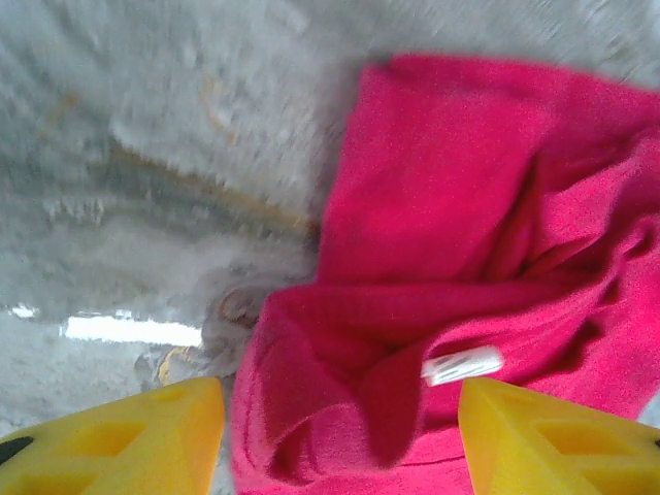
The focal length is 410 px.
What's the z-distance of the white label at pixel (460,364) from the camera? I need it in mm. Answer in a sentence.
The depth is 134 millimeters.
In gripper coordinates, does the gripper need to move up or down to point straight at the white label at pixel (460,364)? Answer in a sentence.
It's down in the gripper's frame.
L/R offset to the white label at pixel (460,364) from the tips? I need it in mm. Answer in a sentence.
It comes to 40 millimeters to the right.
